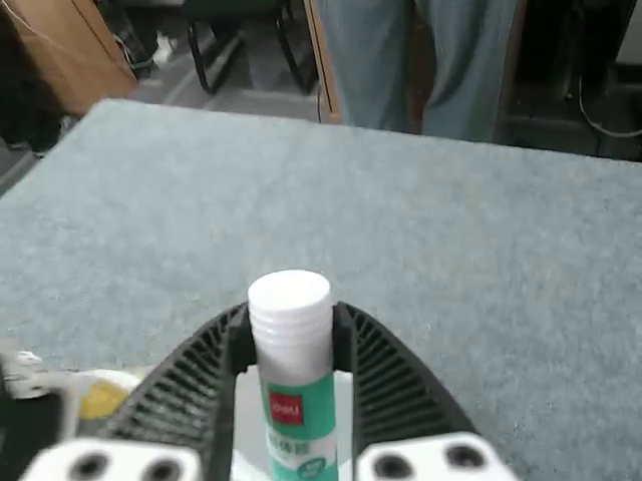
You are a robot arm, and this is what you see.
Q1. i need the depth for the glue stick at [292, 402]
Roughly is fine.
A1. 12 cm

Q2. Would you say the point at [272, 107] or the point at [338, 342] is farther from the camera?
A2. The point at [272, 107]

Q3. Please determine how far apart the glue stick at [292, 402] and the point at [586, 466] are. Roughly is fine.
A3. 30 cm

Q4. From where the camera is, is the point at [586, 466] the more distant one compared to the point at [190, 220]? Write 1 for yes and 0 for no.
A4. 0

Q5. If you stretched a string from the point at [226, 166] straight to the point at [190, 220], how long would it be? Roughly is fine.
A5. 9 cm

